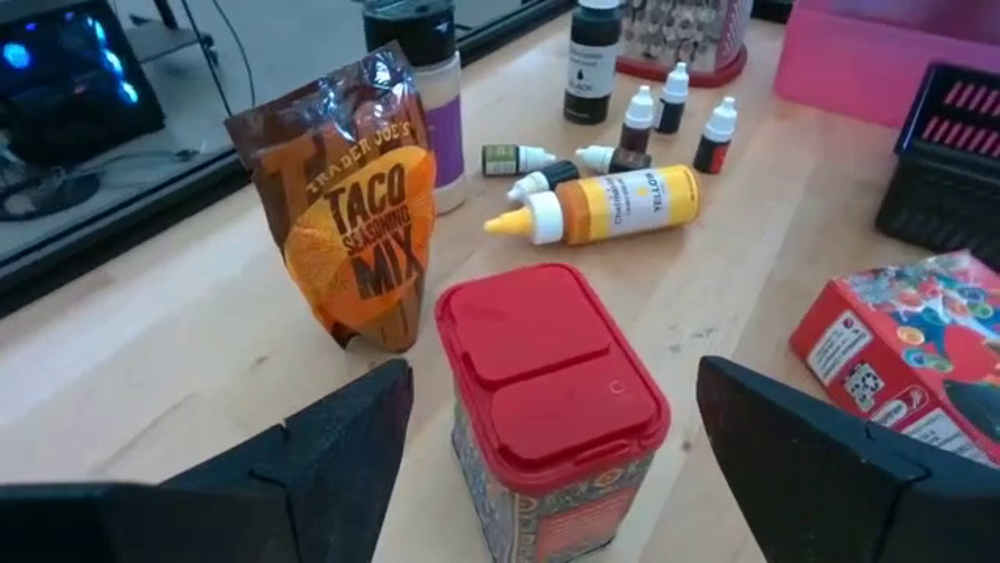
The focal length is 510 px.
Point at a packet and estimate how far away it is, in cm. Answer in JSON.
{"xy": [332, 143], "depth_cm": 16.3}
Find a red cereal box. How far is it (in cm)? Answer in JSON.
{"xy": [897, 333], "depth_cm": 18.5}
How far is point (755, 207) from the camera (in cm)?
31.1
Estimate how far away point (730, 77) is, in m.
0.43
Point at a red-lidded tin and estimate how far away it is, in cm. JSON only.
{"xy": [560, 405], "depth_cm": 11.6}
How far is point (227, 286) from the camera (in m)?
0.26
